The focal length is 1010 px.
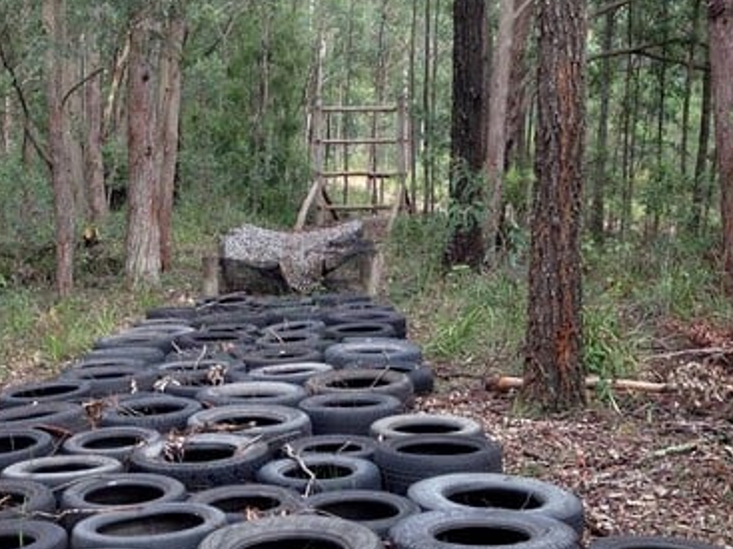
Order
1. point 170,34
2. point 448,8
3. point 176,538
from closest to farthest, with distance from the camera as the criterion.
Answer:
1. point 176,538
2. point 170,34
3. point 448,8

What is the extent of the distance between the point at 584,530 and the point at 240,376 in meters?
3.23

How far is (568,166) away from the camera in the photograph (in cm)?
651

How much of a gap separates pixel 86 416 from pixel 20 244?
9.07m

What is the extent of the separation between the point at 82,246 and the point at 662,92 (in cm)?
1109

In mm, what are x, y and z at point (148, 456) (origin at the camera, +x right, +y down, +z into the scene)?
(-1218, 1016, 5577)

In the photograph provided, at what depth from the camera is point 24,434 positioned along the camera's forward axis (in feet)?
19.5

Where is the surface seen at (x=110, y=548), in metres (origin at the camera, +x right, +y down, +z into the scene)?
(-1.09, 1.17, 4.26)

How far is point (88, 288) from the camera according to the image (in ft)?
44.5

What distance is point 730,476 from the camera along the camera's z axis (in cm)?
563

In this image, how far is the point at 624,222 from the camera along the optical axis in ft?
57.2

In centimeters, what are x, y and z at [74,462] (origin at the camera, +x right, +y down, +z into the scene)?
(-162, 105, 551)

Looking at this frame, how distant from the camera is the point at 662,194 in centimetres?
1459

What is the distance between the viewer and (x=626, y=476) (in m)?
5.77

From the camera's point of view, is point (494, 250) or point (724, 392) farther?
point (494, 250)

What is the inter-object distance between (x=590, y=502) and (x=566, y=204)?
1970 mm

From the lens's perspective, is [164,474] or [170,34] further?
[170,34]

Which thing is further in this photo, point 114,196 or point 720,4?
point 114,196

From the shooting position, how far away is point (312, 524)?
441 centimetres

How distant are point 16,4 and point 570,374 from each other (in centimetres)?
866

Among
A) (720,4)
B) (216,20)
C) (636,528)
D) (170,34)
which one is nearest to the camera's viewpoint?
(636,528)

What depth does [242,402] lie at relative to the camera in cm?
668

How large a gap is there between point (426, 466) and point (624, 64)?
61.4ft
